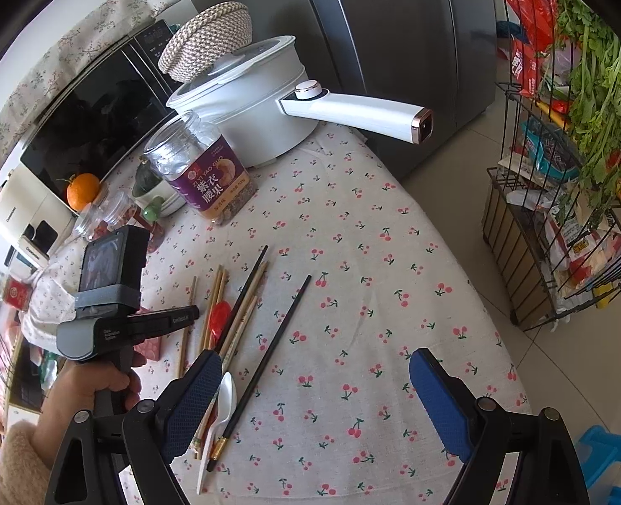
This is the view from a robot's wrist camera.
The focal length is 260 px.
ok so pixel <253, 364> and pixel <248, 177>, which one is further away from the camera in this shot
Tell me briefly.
Looking at pixel <253, 364> and pixel <248, 177>, the one further back is pixel <248, 177>.
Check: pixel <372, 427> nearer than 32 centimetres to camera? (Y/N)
Y
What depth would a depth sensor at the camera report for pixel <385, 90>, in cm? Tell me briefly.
The estimated depth of pixel <385, 90> from the camera is 44.3 centimetres.
